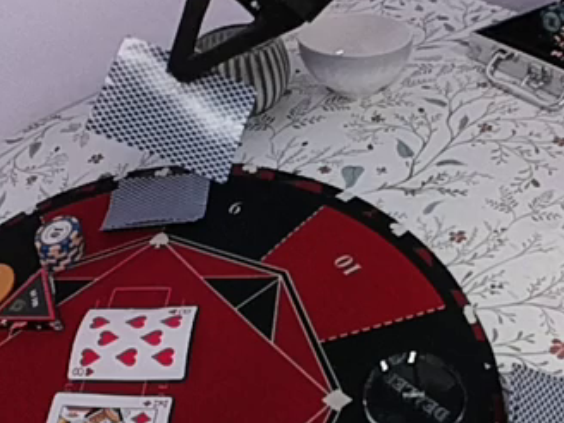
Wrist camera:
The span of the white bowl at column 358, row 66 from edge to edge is 10.2 centimetres.
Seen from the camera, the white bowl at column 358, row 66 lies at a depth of 53.7 centimetres.
